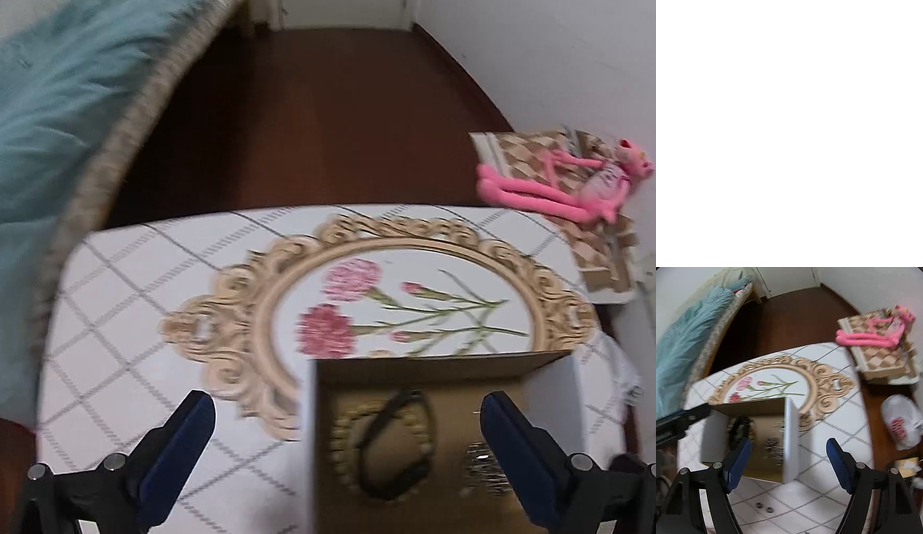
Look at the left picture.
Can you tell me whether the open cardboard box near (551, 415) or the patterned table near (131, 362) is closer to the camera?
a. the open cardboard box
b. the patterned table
a. the open cardboard box
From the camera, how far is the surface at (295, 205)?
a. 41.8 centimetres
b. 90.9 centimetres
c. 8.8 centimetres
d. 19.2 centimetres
b. 90.9 centimetres
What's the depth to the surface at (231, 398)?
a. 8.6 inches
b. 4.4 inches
a. 8.6 inches
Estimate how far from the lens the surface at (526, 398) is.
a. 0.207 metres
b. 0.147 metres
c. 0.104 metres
a. 0.207 metres
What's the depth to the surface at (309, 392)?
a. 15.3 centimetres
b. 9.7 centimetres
a. 15.3 centimetres
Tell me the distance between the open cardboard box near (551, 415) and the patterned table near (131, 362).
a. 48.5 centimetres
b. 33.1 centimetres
b. 33.1 centimetres
